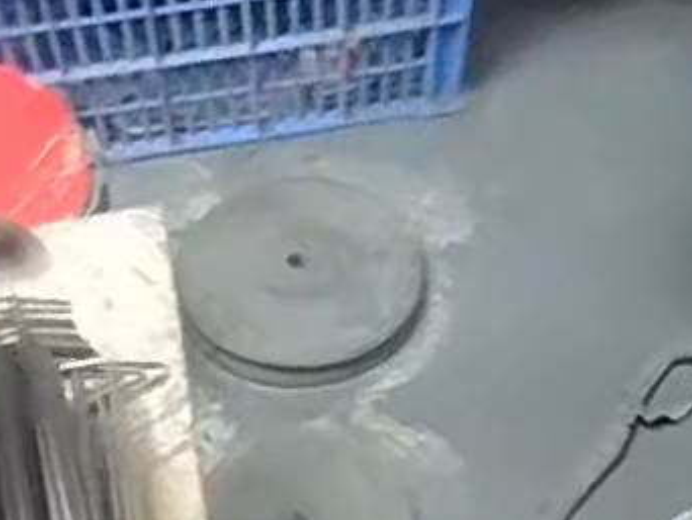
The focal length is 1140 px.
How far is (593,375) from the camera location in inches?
48.79

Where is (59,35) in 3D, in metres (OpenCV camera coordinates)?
(-0.341, -0.267, 1.361)

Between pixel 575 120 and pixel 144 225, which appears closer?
pixel 144 225

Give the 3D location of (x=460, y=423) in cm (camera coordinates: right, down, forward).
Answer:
(12.5, 18.0, 125.2)

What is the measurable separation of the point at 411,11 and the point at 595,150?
287 mm

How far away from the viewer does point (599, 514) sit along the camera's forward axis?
3.784 ft

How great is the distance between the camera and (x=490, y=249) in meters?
1.410

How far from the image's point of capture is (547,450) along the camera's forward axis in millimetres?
1197

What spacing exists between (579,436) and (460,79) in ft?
1.891

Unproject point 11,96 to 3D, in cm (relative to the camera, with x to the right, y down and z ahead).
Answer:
(-31.9, -15.6, 108.0)

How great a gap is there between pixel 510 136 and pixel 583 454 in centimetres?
49.2

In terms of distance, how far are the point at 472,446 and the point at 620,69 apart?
1.796ft

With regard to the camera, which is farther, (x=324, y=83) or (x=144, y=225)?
(x=324, y=83)

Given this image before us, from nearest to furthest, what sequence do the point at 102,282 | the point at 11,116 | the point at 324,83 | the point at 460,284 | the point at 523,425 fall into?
the point at 102,282 < the point at 11,116 < the point at 523,425 < the point at 460,284 < the point at 324,83

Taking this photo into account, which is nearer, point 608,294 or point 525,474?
point 525,474

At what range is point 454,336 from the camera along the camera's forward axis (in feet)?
4.370

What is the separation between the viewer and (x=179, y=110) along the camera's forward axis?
4.916 feet

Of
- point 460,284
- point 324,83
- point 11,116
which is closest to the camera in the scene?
point 11,116

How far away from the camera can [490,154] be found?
151.7cm

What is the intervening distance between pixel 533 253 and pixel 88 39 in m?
0.595

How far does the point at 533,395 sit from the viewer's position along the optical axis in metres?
1.250

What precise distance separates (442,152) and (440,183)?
0.190 feet

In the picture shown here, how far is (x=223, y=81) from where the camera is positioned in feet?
4.875
